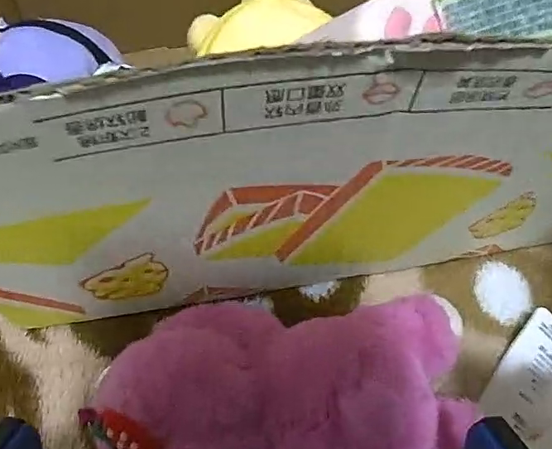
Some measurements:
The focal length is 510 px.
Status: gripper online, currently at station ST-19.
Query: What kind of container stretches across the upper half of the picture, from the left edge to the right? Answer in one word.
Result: Box
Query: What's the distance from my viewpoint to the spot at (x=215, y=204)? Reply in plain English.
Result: Approximately 5.0 in.
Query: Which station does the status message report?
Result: Station ST-19
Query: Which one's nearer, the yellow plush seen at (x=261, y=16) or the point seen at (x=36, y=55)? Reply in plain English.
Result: The point seen at (x=36, y=55) is closer.
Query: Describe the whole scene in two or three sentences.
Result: A fluffy pink plush toy lies on a brown, tan and white furry surface in front of a printed cardboard box. Inside the box are more soft-looking items, including purple and yellow ones. A white tag with printing on it is at the right, and dark gripper tips show in the bottom corners.
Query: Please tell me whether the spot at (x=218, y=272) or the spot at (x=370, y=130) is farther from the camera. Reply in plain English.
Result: My answer is the spot at (x=218, y=272).
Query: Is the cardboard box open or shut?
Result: The cardboard box is open at the top.
